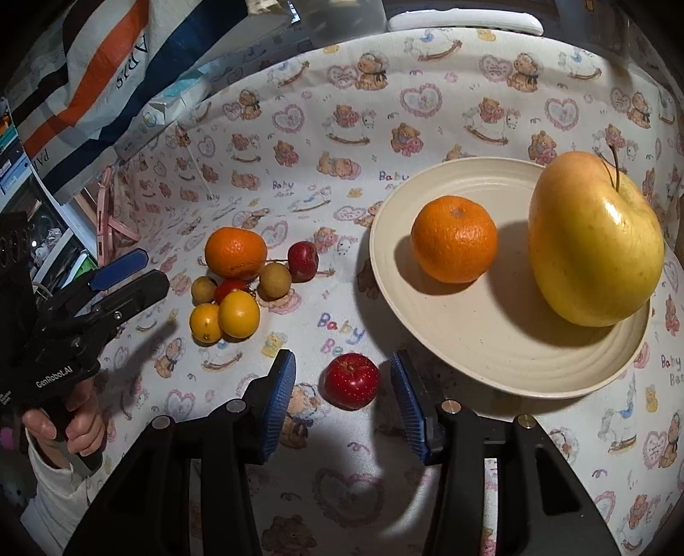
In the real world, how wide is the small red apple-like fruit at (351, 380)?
2.7 cm

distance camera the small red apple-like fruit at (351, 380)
11.4 cm

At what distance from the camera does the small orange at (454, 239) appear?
12.0 cm

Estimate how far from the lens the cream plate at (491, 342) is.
11.8 cm

